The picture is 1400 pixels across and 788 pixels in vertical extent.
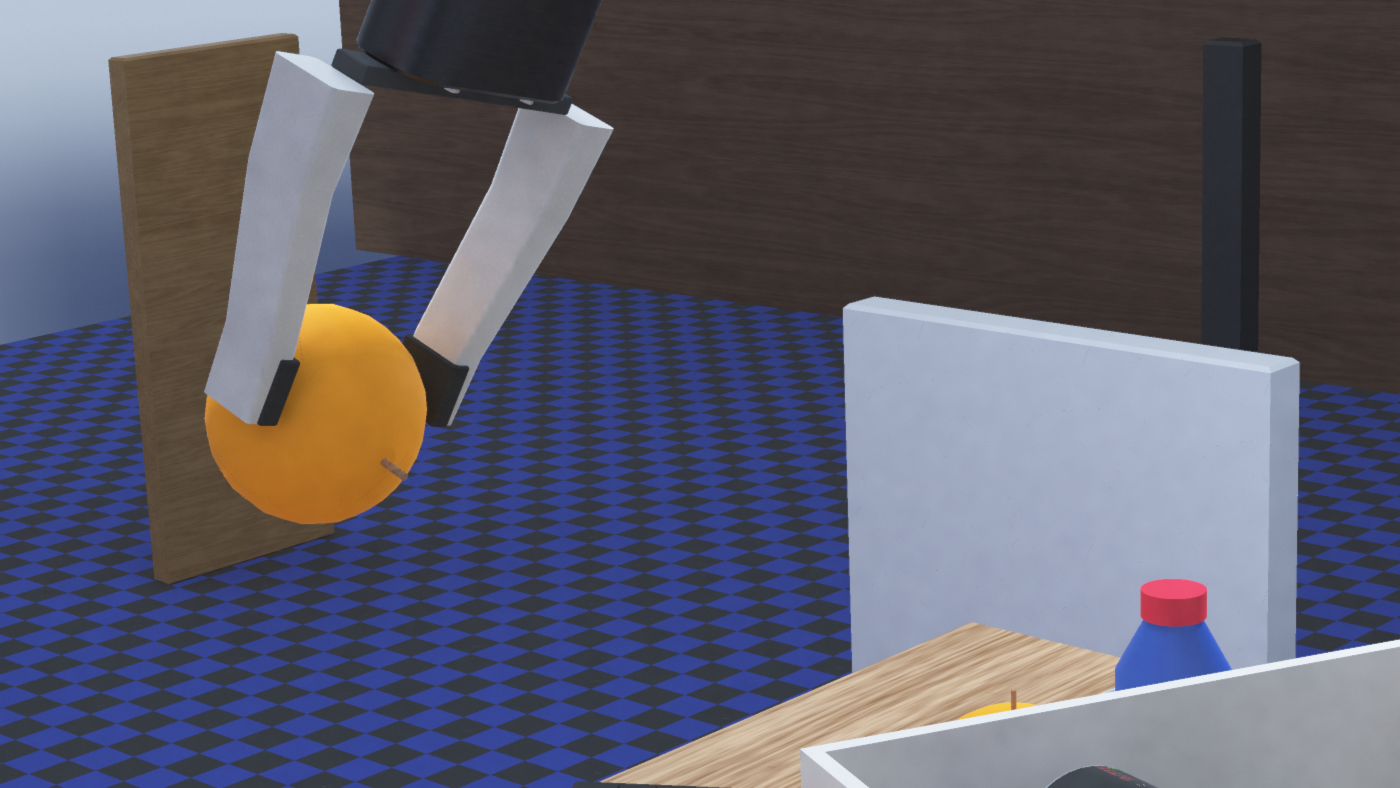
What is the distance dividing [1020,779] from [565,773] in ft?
7.288

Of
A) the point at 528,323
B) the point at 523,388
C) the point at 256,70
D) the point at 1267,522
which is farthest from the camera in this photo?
the point at 528,323

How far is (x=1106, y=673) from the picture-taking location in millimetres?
1543

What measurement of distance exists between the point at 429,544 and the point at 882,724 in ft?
9.318

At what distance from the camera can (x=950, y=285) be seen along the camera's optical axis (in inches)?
217.37

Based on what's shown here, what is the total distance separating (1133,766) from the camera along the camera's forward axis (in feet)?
3.857

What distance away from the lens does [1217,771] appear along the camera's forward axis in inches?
46.93

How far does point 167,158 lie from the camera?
4.007 meters

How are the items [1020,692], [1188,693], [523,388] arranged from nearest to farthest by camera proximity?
[1188,693] < [1020,692] < [523,388]

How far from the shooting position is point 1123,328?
207.86 inches

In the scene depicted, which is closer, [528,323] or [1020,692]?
[1020,692]

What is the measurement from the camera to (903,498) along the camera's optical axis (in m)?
2.511

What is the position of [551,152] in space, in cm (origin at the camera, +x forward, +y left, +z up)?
(87.8, 4.7, 7.6)

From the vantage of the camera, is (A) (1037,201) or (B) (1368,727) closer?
(B) (1368,727)

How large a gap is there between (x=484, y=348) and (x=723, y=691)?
2730mm

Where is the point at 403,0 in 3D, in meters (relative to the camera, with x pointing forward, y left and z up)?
(0.802, 0.085, 0.113)

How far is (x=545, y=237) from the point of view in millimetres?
888

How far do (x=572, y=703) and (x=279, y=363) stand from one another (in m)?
2.777

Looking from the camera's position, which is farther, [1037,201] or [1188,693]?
[1037,201]

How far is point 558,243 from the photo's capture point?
20.325 feet

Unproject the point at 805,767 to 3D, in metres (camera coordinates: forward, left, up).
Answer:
(1.120, -0.042, -0.150)

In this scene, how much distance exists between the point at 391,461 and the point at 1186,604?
1.698ft

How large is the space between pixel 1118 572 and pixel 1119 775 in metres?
1.254
